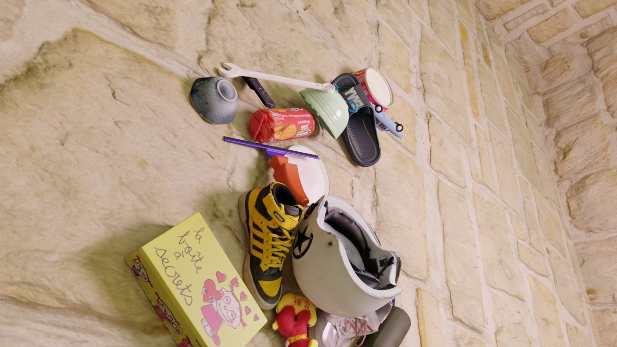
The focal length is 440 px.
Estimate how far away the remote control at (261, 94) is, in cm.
99.2
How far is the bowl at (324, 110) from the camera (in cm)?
110.3
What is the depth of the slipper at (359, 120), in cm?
120.2
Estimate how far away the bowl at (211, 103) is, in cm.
91.6
